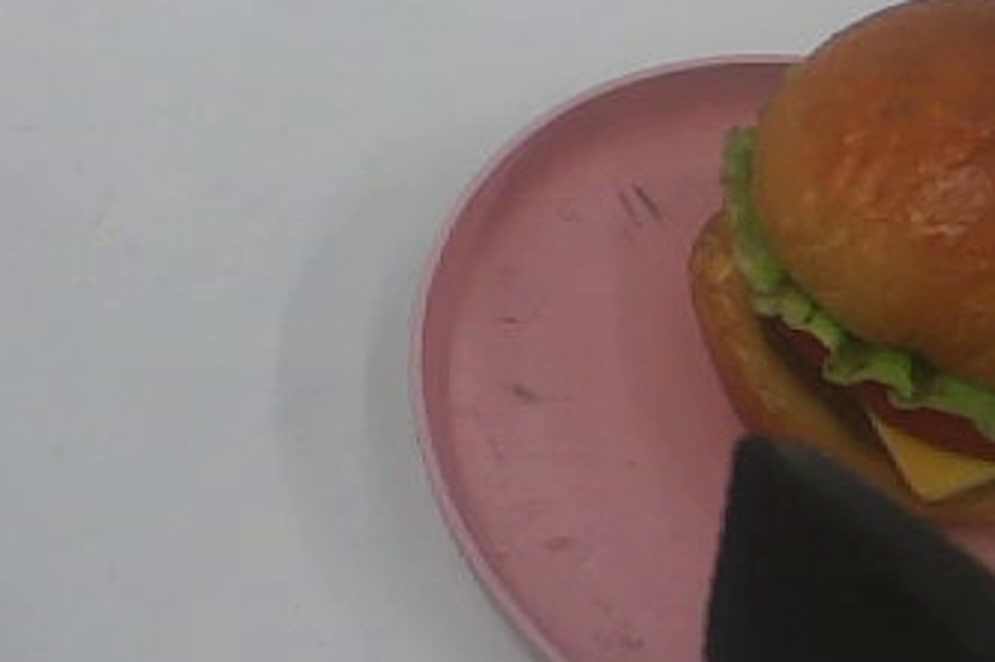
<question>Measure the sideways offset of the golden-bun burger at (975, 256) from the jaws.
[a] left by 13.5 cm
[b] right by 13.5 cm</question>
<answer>[b] right by 13.5 cm</answer>
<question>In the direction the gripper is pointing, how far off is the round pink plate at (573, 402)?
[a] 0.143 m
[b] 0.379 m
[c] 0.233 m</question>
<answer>[c] 0.233 m</answer>
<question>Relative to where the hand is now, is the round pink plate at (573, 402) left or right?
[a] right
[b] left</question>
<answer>[a] right</answer>
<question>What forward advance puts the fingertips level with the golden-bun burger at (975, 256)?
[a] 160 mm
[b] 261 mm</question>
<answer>[a] 160 mm</answer>
